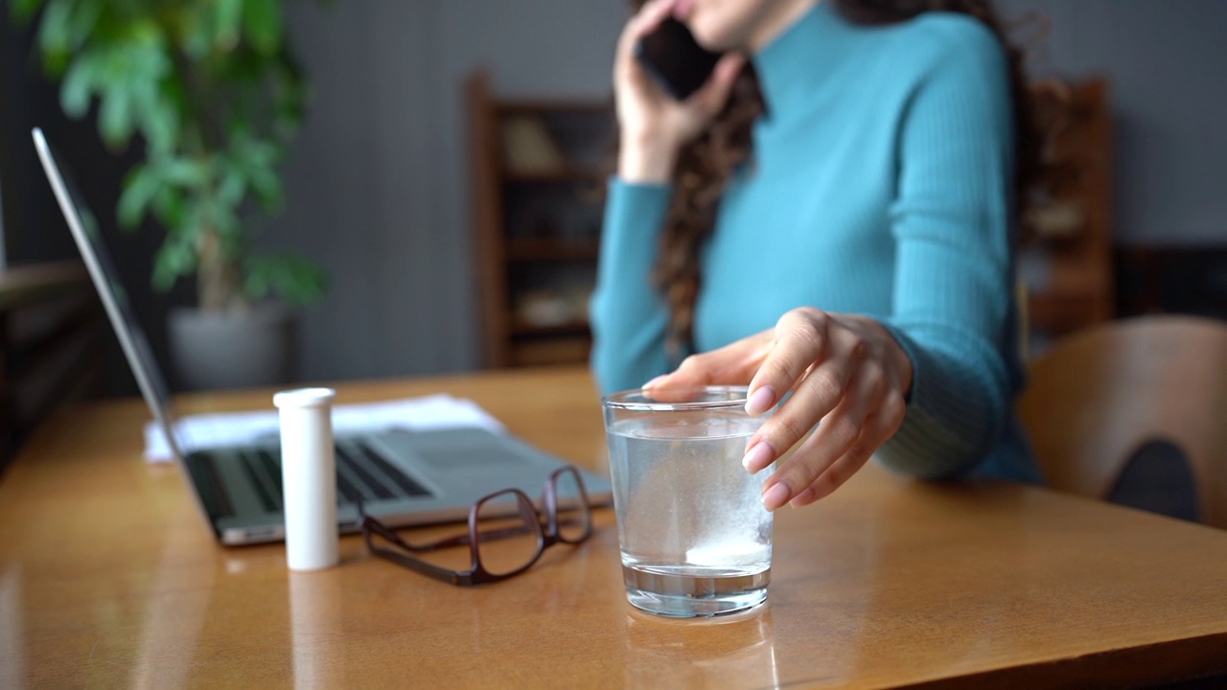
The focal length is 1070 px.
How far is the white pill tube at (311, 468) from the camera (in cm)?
65.1
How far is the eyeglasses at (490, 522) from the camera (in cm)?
69.4
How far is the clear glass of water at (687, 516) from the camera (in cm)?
51.8
